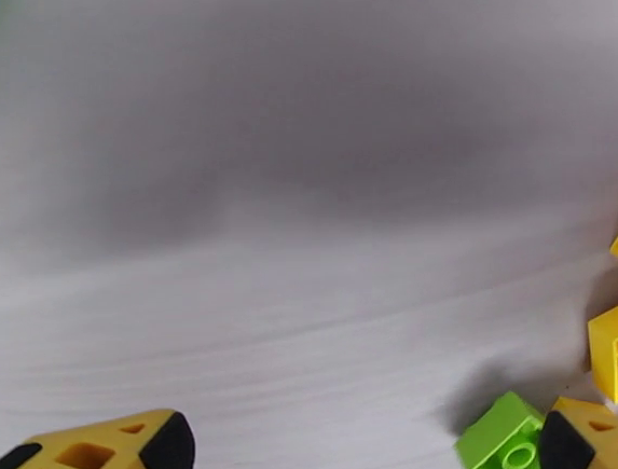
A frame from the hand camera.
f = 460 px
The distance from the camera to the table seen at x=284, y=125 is 13.7 cm.
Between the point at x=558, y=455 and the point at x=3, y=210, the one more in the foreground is the point at x=558, y=455.
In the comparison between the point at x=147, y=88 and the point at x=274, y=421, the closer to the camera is the point at x=147, y=88.
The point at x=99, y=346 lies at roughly 15.0 cm from the camera.
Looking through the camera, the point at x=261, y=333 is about 14.9 cm away.
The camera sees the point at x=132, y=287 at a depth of 14.6 cm.
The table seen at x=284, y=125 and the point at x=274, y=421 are 10.3 cm apart.
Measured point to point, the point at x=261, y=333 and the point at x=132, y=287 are 4.7 cm apart.
